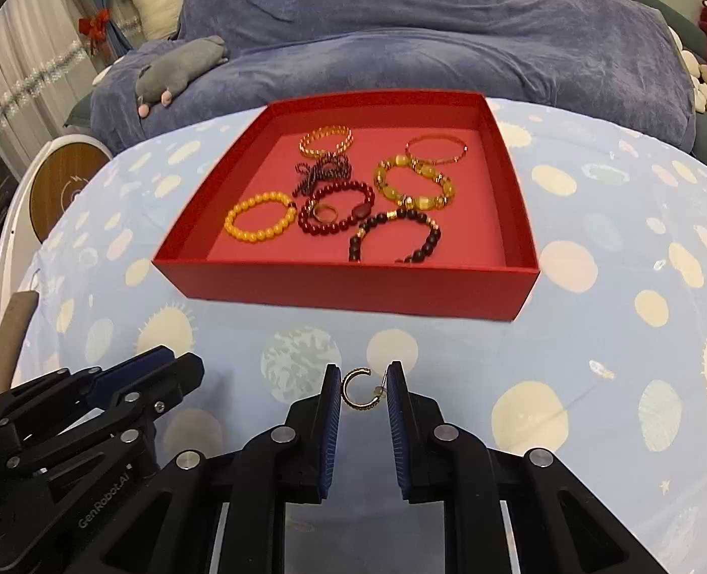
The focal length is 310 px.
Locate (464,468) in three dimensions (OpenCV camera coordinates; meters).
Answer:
(0.025, 0.042, 0.061)

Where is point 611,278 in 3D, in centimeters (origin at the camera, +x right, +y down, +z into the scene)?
(19.0, -0.8, 17.3)

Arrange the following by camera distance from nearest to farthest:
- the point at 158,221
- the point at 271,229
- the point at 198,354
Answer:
1. the point at 198,354
2. the point at 271,229
3. the point at 158,221

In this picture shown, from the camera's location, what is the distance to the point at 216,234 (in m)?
0.257

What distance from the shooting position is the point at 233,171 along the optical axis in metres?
0.271

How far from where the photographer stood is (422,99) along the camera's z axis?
0.283 m

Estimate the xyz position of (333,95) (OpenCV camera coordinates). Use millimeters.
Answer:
(-24, -210, 297)

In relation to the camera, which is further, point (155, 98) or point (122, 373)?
point (155, 98)

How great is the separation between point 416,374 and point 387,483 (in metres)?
0.062

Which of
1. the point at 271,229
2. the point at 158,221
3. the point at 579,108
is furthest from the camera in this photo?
the point at 579,108

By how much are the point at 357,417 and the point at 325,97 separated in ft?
1.037

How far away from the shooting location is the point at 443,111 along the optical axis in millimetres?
288

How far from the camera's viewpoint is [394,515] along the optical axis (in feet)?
0.407

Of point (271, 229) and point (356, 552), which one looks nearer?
point (356, 552)

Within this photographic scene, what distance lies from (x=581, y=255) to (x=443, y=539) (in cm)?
21.0

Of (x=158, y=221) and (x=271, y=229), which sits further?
(x=158, y=221)

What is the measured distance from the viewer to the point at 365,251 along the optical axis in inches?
8.69

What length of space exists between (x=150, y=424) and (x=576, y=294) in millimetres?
247

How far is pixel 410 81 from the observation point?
683mm

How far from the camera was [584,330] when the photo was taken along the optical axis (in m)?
0.158

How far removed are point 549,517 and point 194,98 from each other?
1.185 metres

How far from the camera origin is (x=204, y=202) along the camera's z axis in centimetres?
23.7

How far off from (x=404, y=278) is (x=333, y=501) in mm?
122
